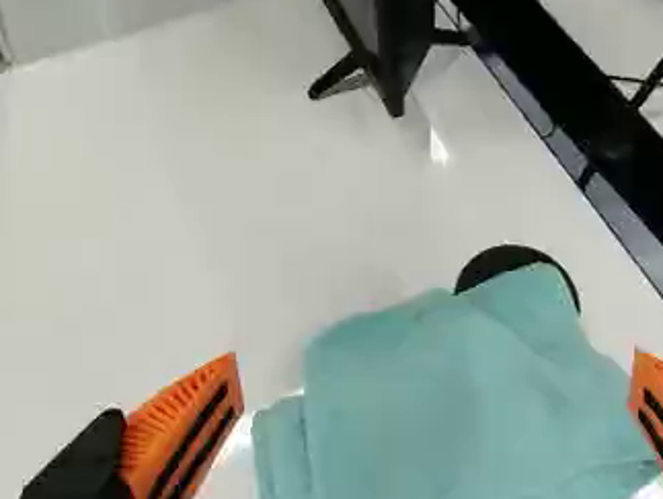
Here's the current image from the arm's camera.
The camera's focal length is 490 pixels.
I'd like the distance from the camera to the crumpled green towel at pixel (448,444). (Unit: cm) About 26.9 cm
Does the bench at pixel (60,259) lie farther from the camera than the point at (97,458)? Yes
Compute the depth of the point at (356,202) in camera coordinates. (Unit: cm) About 38.6 cm
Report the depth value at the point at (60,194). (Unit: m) About 0.427 m
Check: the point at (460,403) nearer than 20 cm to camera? No
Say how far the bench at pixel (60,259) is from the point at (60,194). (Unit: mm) About 58 mm
